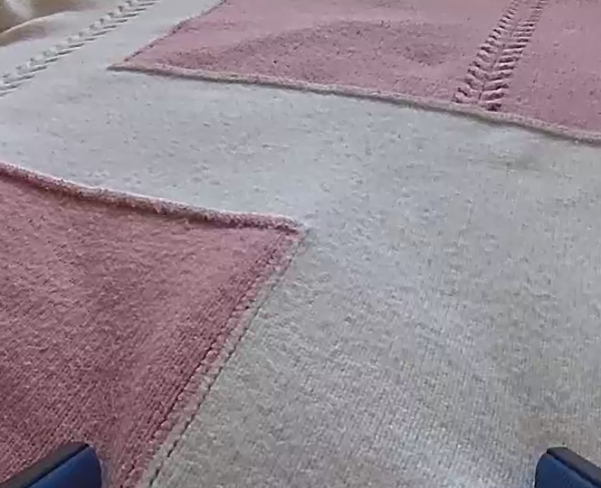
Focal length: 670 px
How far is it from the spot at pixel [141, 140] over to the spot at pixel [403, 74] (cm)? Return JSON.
{"estimate_cm": 12}
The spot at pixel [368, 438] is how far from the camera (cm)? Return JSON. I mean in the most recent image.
{"estimate_cm": 15}
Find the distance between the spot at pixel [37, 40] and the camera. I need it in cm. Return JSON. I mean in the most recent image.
{"estimate_cm": 39}
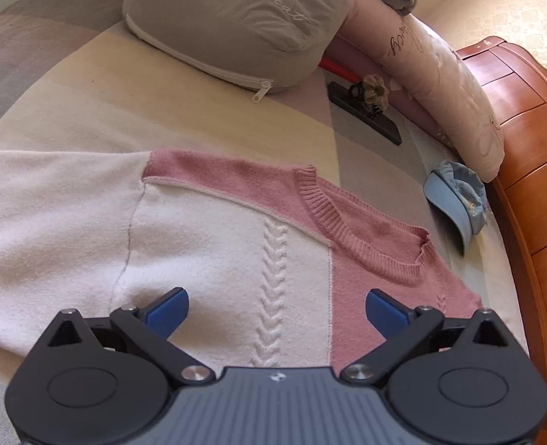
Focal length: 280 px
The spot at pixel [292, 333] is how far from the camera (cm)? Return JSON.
{"estimate_cm": 19}
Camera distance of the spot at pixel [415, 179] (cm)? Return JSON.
{"estimate_cm": 44}
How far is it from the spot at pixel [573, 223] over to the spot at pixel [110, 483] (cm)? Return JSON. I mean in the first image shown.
{"estimate_cm": 16}
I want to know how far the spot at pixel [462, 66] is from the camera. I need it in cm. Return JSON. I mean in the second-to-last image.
{"estimate_cm": 31}
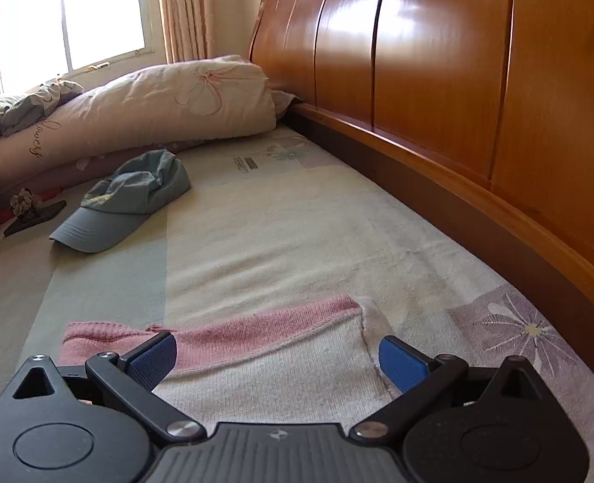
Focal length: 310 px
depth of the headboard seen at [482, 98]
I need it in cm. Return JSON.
{"estimate_cm": 27}
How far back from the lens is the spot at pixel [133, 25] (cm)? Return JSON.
{"estimate_cm": 179}
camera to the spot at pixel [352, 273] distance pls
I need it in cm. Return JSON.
{"estimate_cm": 30}
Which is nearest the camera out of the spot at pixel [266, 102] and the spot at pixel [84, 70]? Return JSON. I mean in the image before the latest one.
{"estimate": "spot at pixel [84, 70]"}
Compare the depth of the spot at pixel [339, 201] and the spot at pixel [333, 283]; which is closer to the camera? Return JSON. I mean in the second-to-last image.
{"estimate": "spot at pixel [333, 283]"}
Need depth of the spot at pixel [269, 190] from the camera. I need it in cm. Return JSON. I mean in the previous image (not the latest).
{"estimate_cm": 25}
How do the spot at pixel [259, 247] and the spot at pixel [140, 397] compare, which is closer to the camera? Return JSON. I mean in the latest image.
{"estimate": "spot at pixel [140, 397]"}
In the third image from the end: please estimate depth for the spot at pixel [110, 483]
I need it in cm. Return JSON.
{"estimate_cm": 14}
